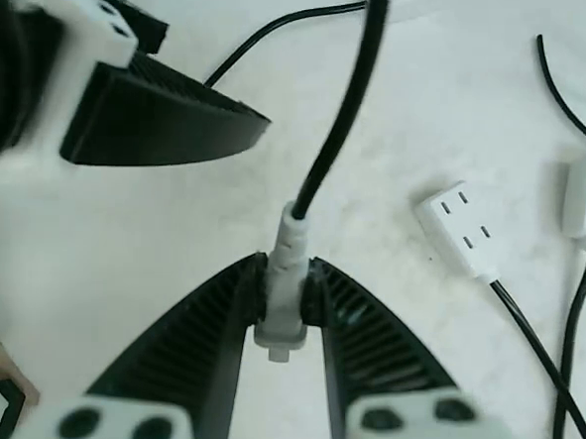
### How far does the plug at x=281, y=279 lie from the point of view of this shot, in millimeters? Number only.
121

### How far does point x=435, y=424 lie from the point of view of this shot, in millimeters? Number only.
73

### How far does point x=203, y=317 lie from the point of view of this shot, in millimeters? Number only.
105

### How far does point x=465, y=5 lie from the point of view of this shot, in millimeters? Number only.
313

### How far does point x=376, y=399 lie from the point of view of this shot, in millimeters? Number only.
79

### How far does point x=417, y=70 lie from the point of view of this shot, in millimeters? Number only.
295

